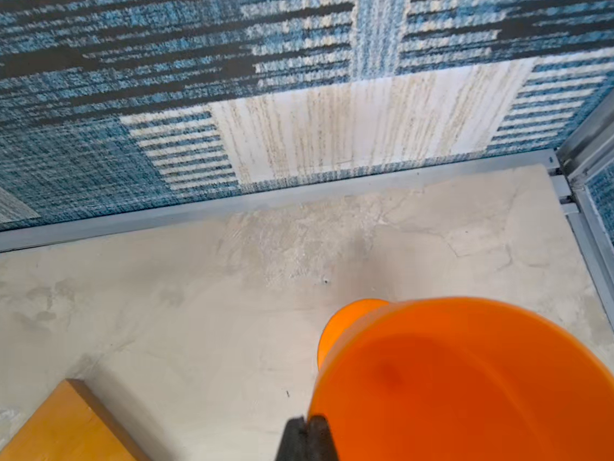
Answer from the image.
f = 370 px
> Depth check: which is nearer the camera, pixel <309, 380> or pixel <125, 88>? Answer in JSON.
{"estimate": "pixel <125, 88>"}
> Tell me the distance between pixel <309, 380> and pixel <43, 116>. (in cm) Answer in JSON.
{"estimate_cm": 28.0}
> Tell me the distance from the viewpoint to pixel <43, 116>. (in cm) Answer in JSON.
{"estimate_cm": 27.2}
